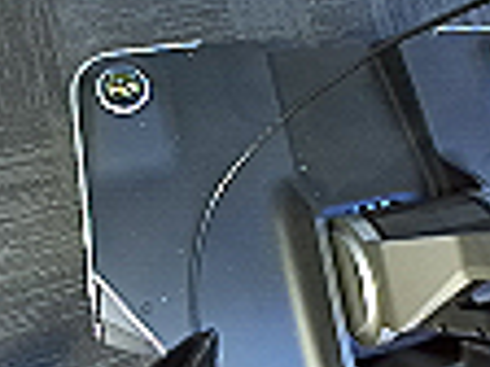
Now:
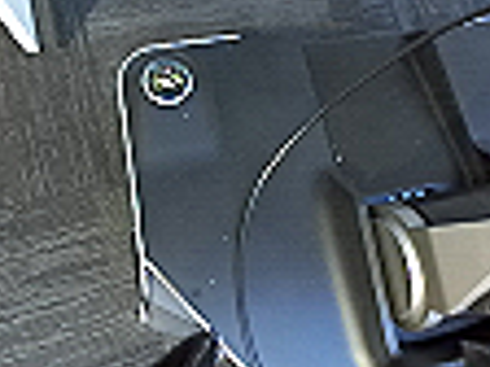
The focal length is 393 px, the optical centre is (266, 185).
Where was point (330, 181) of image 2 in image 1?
[290, 191]
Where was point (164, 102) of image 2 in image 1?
[120, 111]
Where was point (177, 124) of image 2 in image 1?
[132, 133]
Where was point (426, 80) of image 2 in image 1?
[393, 89]
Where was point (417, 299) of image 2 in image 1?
[372, 314]
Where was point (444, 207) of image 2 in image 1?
[400, 220]
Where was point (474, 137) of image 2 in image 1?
[439, 147]
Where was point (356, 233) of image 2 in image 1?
[313, 246]
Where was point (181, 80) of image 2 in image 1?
[137, 89]
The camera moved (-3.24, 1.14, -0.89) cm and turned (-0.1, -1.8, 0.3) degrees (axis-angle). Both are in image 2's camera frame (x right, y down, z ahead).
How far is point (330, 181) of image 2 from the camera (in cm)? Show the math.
In image 1: (290, 191)
Lens distortion: small
With the camera's turn undone = (290, 191) rotated by (0.1, 1.8, -0.3) degrees = (302, 190)
Shift in x = 302 - 330 = -28 px
Pixels from centre = 302 - 266 = 36 px
Depth = (focal length · move right - pixels from centre · move ahead) / shift = (393 · (-3.24) - 36 · (-0.89)) / (-28) = (-1273.32 - (-32.04)) / (-28) = -1241.28 / (-28) = 44.3 cm
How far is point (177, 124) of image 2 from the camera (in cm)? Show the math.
In image 1: (132, 133)
Lens distortion: small
With the camera's turn undone = (132, 133) rotated by (0.1, 1.8, -0.3) degrees = (145, 133)
Shift in x = 145 - 177 = -32 px
Pixels from centre = 145 - 266 = -121 px
Depth = (focal length · move right - pixels from centre · move ahead) / shift = (393 · (-3.24) - (-121) · (-0.89)) / (-32) = (-1273.32 - 107.69) / (-32) = -1381.01 / (-32) = 43.2 cm
